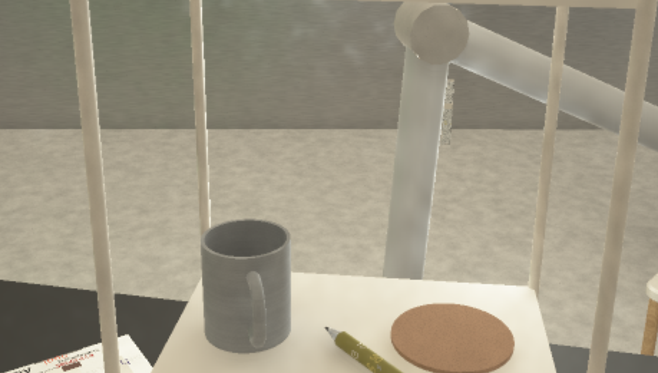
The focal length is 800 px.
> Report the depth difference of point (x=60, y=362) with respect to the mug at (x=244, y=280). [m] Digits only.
0.419
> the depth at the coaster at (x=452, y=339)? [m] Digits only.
0.649
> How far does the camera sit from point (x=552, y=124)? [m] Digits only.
0.671
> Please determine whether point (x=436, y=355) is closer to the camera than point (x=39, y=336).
yes
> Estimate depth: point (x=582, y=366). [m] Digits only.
1.171
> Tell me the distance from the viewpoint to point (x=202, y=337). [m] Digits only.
0.656
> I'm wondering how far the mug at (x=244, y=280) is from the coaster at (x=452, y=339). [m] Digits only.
0.175
